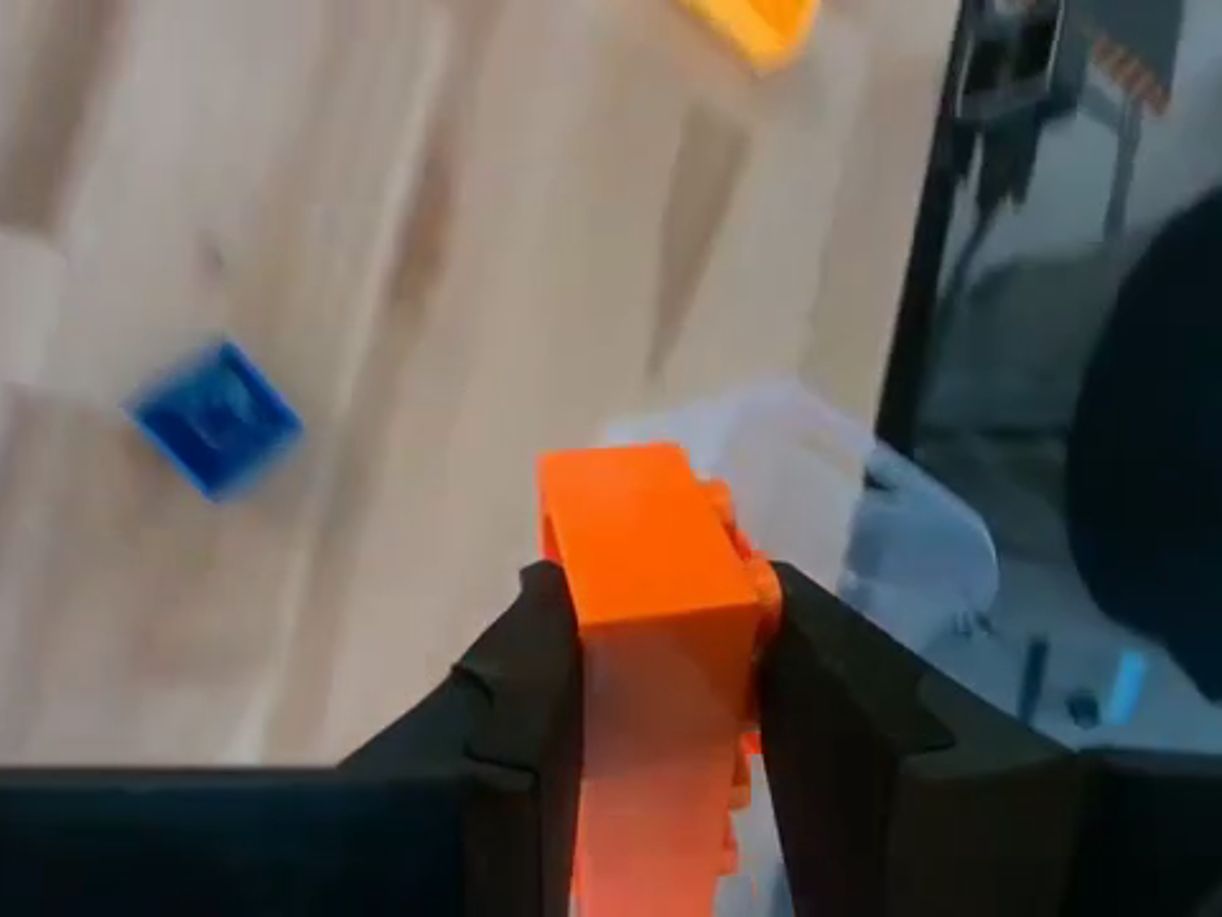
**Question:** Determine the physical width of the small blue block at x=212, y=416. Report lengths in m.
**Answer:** 0.033

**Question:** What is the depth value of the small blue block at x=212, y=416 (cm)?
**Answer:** 22.7

